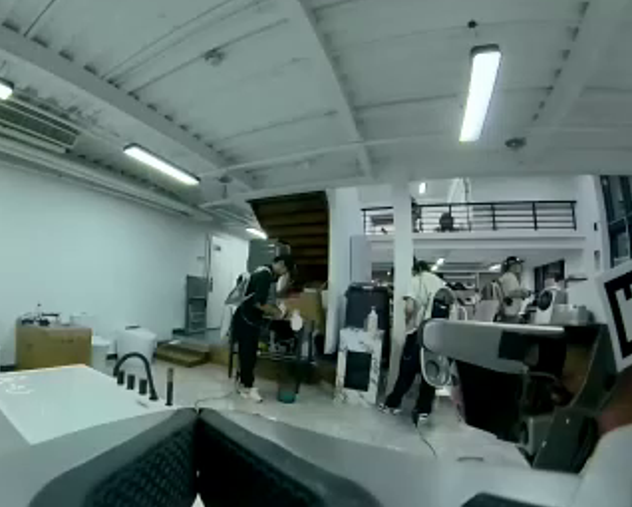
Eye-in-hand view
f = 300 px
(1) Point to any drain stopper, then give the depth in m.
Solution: drain stopper not visible
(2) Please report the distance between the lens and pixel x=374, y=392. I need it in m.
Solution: 3.26
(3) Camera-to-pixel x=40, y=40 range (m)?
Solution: 1.29
